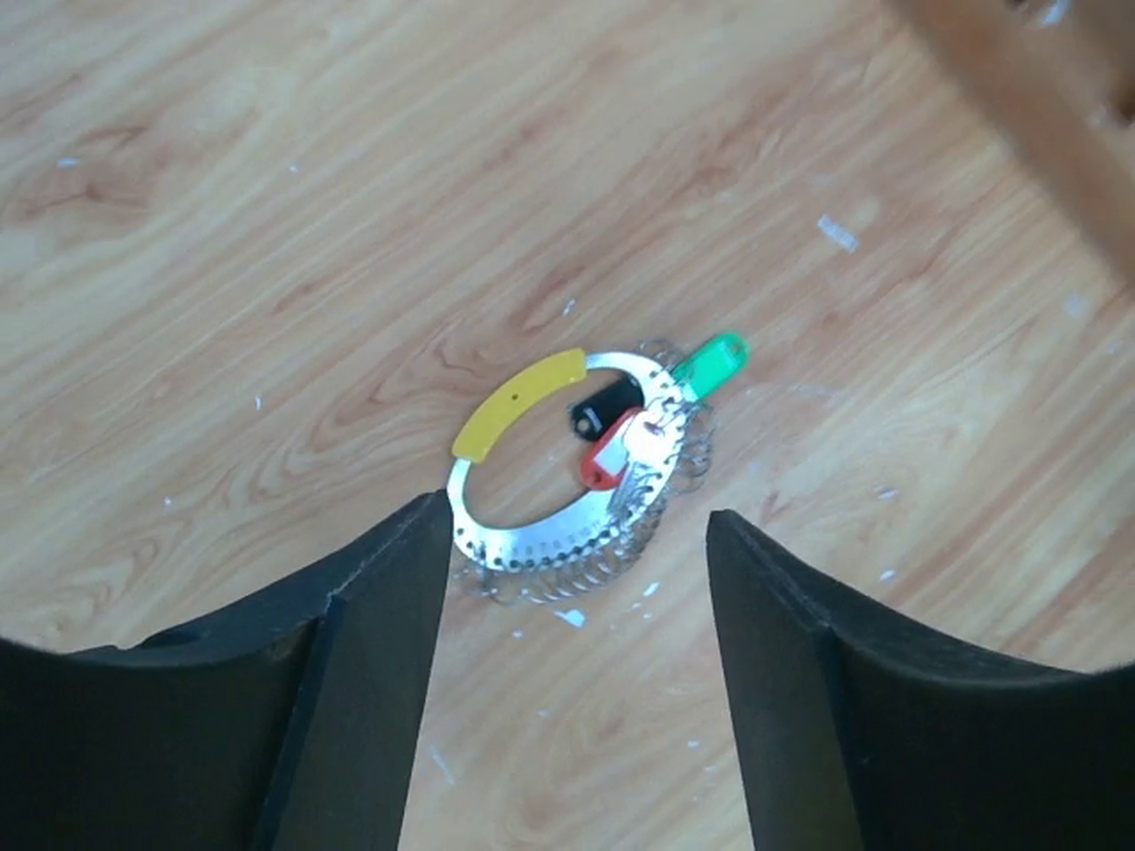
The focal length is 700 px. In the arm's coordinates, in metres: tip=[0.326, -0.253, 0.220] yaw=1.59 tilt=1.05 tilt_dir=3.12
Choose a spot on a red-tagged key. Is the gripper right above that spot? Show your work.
Red-tagged key: pixel (612, 452)
Going straight down, the gripper lands at: (554, 538)
Gap right in the image ≈ 0.028 m
Gap up in the image ≈ 0.043 m
Image right, in the arm's axes = (cos(yaw), sin(yaw)) = (cos(1.59), sin(1.59)) = (-0.019, 1.000)
Image up, in the arm's axes = (-sin(yaw), cos(yaw)) = (-1.000, -0.019)
Move = gap right × image right + gap up × image up = 0.028 × (-0.019, 1.000) + 0.043 × (-1.000, -0.019) = (-0.044, 0.027) m
New position = tip + move = (0.326, -0.253) + (-0.044, 0.027) = (0.282, -0.226) m
Length of the move = √((-0.044)² + 0.027²) = 0.052 m
Lined up (within 0.02 m)? 0.052 ≥ 0.02, so no
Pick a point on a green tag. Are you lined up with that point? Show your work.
Green tag: pixel (713, 364)
Going straight down, the gripper lands at: (554, 538)
Gap right in the image ≈ 0.081 m
Gap up in the image ≈ 0.092 m
Image right, in the arm's axes = (cos(yaw), sin(yaw)) = (cos(1.59), sin(1.59)) = (-0.019, 1.000)
Image up, in the arm's axes = (-sin(yaw), cos(yaw)) = (-1.000, -0.019)
Move = gap right × image right + gap up × image up = 0.081 × (-0.019, 1.000) + 0.092 × (-1.000, -0.019) = (-0.094, 0.079) m
New position = tip + move = (0.326, -0.253) + (-0.094, 0.079) = (0.232, -0.174) m
Length of the move = √((-0.094)² + 0.079²) = 0.123 m
Lined up (within 0.02 m)? 0.123 ≥ 0.02, so no
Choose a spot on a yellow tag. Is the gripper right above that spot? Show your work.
Yellow tag: pixel (518, 401)
Going straight down, the gripper lands at: (554, 538)
Gap right in the image ≈ -0.020 m
Gap up in the image ≈ 0.067 m
Image right, in the arm's axes = (cos(yaw), sin(yaw)) = (cos(1.59), sin(1.59)) = (-0.019, 1.000)
Image up, in the arm's axes = (-sin(yaw), cos(yaw)) = (-1.000, -0.019)
Move = gap right × image right + gap up × image up = -0.020 × (-0.019, 1.000) + 0.067 × (-1.000, -0.019) = (-0.067, -0.021) m
New position = tip + move = (0.326, -0.253) + (-0.067, -0.021) = (0.259, -0.274) m
Length of the move = √((-0.067)² + (-0.021)²) = 0.070 m
Lined up (within 0.02 m)? 0.070 ≥ 0.02, so no
